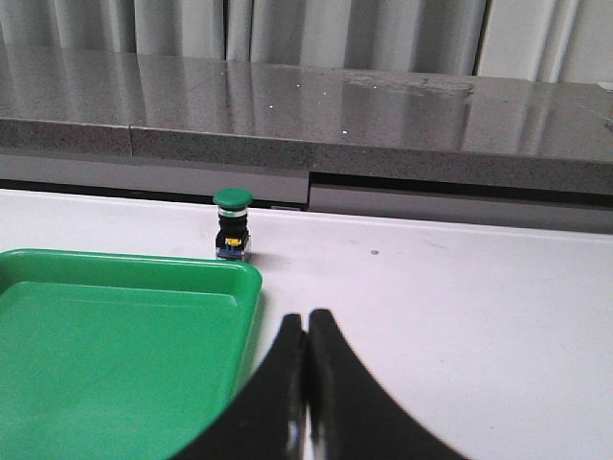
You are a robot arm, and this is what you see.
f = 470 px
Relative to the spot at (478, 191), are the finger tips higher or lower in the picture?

Lower

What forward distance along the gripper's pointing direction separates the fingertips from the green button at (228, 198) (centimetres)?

33.6 cm

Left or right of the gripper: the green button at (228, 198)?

Left

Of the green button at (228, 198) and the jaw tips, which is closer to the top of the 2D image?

The green button at (228, 198)

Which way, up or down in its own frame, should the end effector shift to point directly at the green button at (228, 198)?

Down

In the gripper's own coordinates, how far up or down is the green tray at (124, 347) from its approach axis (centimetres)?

Down by 15.6 cm

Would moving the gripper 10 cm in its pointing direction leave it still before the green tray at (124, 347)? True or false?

True

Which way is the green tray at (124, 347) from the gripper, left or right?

Left

